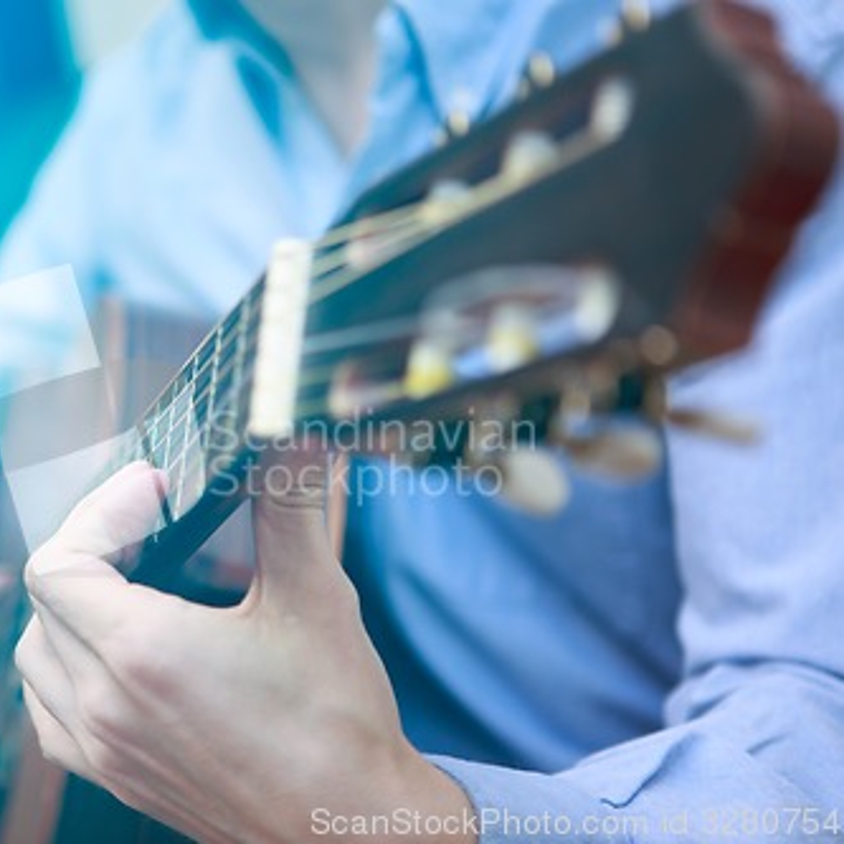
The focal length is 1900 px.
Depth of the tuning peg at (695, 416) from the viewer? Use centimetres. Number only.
49.4

